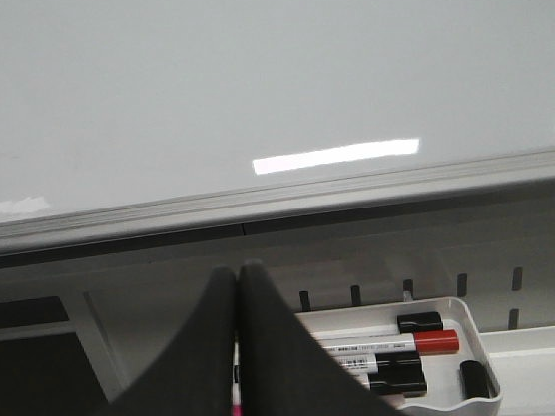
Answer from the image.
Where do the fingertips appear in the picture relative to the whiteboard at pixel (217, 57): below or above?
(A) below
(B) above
(A) below
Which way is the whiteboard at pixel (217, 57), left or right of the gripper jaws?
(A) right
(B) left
(B) left
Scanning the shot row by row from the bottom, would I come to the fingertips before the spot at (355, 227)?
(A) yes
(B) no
(A) yes
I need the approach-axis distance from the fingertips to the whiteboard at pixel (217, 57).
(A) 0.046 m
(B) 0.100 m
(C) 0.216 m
(C) 0.216 m
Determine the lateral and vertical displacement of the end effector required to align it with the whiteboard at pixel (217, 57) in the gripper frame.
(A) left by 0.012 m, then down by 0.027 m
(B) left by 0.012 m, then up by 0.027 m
(B) left by 0.012 m, then up by 0.027 m
